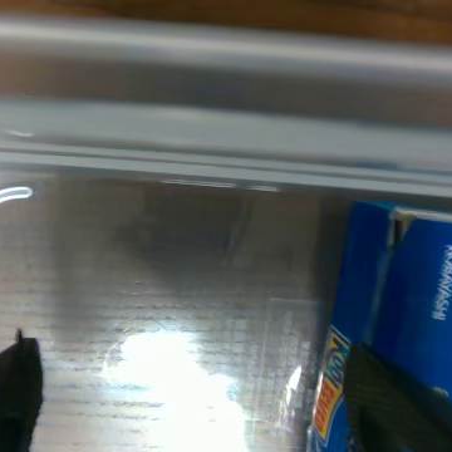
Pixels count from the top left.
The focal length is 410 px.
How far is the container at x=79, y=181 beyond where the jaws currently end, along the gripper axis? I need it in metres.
0.046
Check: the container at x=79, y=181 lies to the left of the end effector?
Yes
